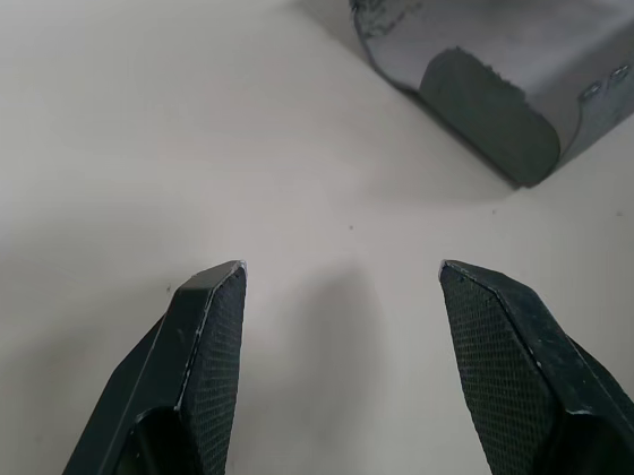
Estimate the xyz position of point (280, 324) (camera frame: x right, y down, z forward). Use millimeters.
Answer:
(-10, 23, 119)

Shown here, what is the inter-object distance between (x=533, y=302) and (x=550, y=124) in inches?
3.52

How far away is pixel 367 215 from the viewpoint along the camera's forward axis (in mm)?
140

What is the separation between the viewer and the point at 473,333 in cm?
8.5

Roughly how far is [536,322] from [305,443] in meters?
0.061

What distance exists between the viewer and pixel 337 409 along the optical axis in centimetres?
10.9

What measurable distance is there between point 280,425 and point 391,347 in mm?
35

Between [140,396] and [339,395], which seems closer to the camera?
[140,396]

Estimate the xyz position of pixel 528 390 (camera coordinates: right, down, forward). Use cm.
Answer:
(3.0, 2.2, 6.5)

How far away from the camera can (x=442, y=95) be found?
165mm

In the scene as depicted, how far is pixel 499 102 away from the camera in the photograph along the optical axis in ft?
0.494

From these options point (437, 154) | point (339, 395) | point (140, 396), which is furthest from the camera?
point (437, 154)

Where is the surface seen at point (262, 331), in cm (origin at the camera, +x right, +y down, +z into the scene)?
(-1.4, 2.5, 11.7)

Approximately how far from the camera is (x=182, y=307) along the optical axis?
0.239 feet

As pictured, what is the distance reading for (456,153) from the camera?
0.513ft

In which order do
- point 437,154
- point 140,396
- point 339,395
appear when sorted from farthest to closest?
1. point 437,154
2. point 339,395
3. point 140,396

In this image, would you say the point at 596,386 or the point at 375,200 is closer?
the point at 596,386

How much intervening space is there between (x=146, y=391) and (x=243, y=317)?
58 millimetres

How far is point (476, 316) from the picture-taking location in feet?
0.274

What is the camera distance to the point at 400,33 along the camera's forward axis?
181 mm

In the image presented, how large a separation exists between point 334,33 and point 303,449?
0.500ft

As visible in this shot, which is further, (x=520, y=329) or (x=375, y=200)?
(x=375, y=200)

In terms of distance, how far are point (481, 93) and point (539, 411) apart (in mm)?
120
